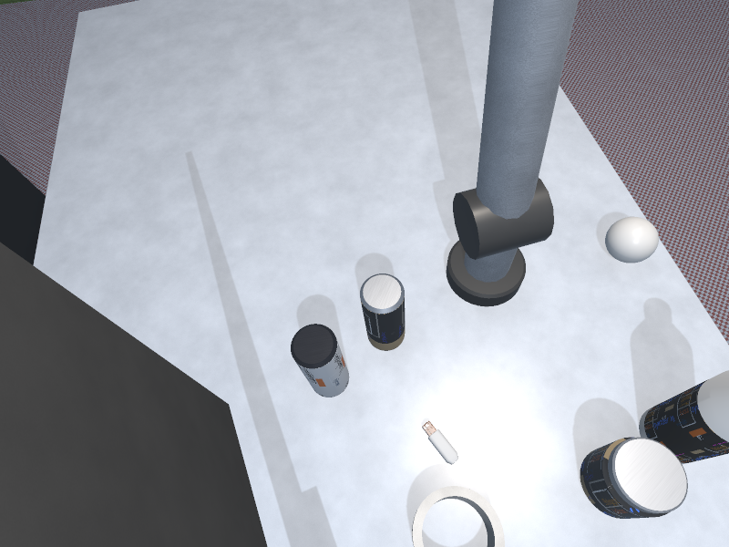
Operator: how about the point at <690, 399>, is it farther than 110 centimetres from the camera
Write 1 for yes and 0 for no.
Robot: 0
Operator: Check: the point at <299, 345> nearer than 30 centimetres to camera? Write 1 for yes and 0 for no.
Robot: 0
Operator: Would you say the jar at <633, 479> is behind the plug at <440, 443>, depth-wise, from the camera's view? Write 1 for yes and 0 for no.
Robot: 0
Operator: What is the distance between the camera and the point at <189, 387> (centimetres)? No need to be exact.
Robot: 40 centimetres
